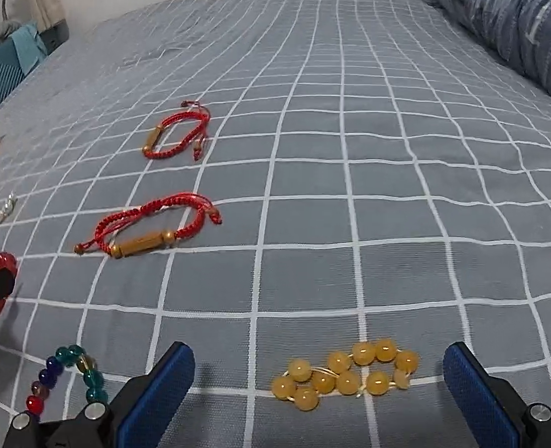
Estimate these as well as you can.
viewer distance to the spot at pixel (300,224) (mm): 168
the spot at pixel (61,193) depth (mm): 224
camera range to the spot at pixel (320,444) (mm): 93
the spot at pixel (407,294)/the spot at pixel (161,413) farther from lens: spot at pixel (407,294)
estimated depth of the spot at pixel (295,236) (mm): 162
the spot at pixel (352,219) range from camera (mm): 166
